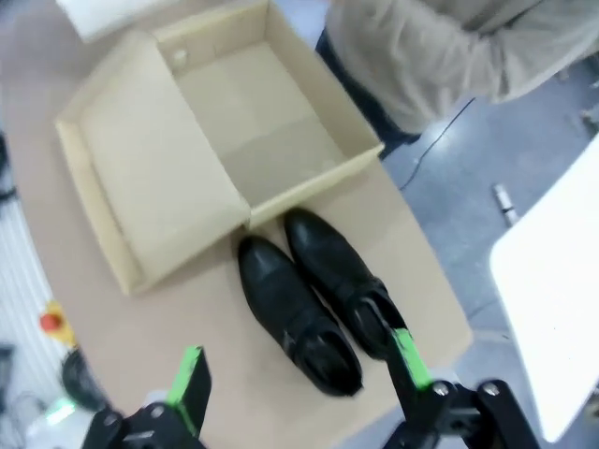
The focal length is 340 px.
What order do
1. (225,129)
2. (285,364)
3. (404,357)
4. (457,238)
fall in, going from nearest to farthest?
(404,357), (285,364), (225,129), (457,238)

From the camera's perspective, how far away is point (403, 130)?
2.361ft

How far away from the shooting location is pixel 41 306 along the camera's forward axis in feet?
1.796

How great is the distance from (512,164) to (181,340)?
2069 mm

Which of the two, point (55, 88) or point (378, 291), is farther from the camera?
point (55, 88)

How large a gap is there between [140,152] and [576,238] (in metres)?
0.973

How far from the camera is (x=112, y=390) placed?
44.3 cm

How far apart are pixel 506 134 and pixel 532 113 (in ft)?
1.424

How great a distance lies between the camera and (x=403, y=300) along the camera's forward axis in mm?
547

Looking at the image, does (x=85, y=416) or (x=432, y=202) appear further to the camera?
(x=432, y=202)

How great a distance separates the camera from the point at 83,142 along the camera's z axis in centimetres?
49.0

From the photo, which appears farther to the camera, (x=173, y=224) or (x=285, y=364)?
(x=285, y=364)

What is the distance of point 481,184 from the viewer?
5.583 feet

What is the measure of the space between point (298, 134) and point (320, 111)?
0.184 ft

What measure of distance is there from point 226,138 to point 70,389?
561 mm

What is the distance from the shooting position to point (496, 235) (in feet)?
5.451

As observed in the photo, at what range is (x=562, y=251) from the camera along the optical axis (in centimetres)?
64.7

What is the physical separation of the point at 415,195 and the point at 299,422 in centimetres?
135.2

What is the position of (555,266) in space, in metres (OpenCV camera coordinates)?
(0.601, 0.076, 0.635)

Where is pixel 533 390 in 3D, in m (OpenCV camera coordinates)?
(0.529, 0.354, 0.580)

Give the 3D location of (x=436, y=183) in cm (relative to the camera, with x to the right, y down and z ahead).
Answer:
(71.0, -25.7, 164.5)

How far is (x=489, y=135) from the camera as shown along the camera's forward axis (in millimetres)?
1789

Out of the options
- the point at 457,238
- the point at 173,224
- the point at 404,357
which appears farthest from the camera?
the point at 457,238
